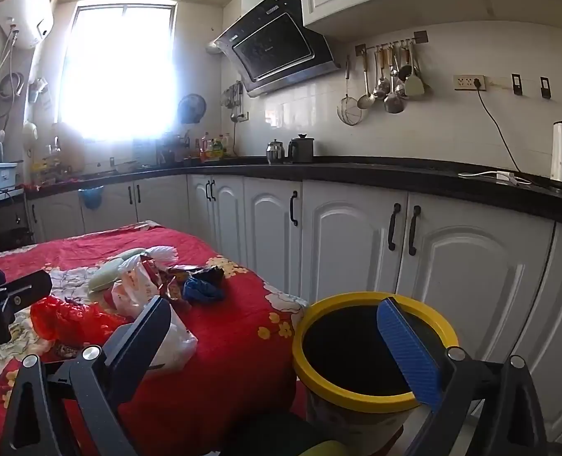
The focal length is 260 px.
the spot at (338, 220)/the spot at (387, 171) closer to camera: the spot at (387, 171)
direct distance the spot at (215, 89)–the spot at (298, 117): 1.26 m
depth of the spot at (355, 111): 1.22 m
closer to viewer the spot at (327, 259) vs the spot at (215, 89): the spot at (327, 259)
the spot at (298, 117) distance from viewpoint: 1.59 m
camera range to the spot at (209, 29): 2.07 m
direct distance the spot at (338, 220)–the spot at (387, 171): 0.24 m
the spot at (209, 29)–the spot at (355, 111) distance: 2.13 m
